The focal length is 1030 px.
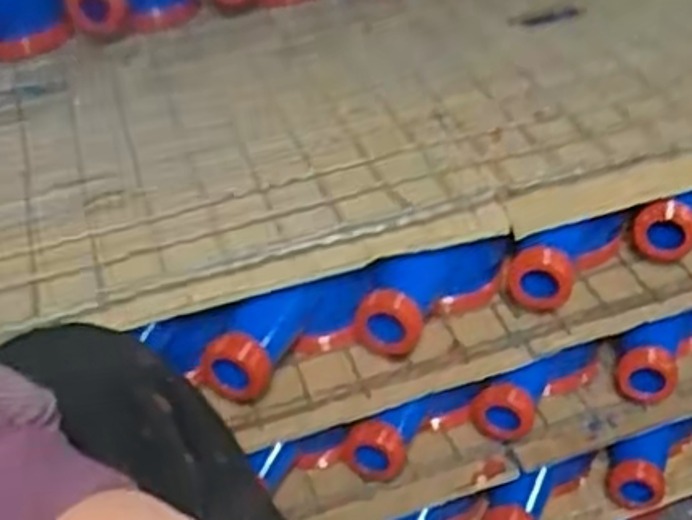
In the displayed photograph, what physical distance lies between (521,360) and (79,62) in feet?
1.429

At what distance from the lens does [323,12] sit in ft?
2.721

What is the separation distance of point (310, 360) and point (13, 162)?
9.48 inches

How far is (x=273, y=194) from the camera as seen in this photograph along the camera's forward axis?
25.01 inches

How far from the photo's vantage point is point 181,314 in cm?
58.2

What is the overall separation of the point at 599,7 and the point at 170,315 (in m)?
0.452

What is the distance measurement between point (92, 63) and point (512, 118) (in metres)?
0.362

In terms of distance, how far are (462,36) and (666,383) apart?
30.4cm

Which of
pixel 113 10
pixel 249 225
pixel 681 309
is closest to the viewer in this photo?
pixel 249 225

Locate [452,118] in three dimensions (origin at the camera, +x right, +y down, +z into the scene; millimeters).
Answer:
(72, -95, 689)

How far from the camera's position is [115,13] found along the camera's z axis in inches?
33.02

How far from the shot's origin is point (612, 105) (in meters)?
0.687

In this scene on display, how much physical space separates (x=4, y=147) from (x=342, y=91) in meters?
0.237

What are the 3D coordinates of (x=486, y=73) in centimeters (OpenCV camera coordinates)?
(10.0, -13.3, 73.1)

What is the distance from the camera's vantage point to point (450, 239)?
1.976 ft

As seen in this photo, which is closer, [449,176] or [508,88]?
[449,176]

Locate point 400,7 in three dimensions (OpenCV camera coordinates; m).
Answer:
(0.045, -0.206, 0.835)

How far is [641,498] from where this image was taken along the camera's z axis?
2.473 feet

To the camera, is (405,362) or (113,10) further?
(113,10)

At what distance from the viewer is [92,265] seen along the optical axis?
0.611m

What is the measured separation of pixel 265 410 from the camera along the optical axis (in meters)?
0.652

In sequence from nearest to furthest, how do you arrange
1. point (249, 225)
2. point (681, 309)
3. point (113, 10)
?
point (249, 225) < point (681, 309) < point (113, 10)
